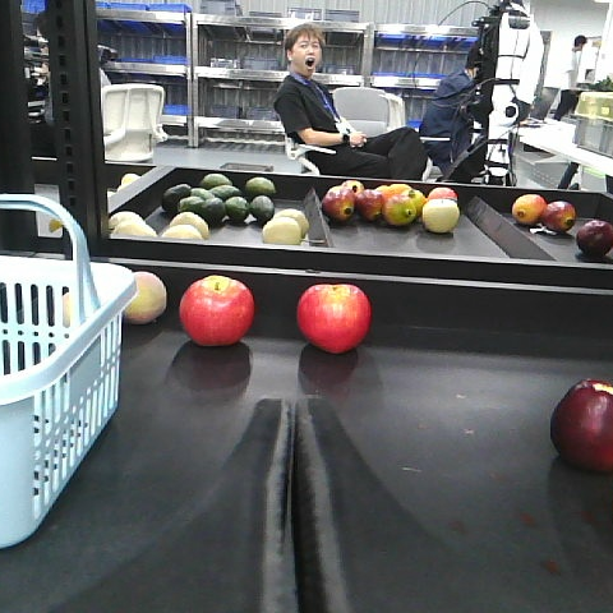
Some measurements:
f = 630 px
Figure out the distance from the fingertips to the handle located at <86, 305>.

0.444 m

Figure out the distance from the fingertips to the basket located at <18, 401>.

0.367 m

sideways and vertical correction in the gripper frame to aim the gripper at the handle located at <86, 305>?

0.168 m left, 0.134 m down

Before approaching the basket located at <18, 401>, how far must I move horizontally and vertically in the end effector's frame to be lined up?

0.183 m left, 0.158 m down

